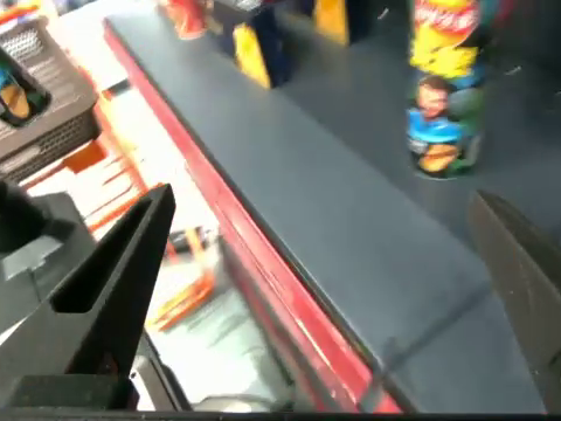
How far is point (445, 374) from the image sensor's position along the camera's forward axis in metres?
0.264

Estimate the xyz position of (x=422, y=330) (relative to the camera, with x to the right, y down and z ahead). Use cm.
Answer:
(10.8, 9.0, 28.6)

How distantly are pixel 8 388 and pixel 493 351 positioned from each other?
11.43 inches

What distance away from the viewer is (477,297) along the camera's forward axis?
11.44 inches

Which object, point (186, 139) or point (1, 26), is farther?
point (1, 26)

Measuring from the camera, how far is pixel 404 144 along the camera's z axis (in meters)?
0.397

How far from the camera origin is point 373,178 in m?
0.381

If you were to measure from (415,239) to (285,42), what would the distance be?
0.374m

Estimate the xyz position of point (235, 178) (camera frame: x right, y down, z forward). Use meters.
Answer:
(-0.049, -0.036, 0.427)

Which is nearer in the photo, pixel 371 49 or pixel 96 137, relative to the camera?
pixel 371 49

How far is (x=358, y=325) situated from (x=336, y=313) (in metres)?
0.021

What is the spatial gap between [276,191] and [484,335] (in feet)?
0.749

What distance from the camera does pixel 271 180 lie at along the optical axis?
1.349ft

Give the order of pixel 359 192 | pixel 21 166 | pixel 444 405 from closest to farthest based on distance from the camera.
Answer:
1. pixel 444 405
2. pixel 359 192
3. pixel 21 166

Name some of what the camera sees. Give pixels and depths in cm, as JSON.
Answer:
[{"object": "can", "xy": [445, 105], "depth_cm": 30.9}, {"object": "basket", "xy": [67, 103], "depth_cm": 71.6}]

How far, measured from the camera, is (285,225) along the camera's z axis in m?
0.376

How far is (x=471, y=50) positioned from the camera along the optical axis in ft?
0.921

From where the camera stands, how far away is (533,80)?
1.300 feet
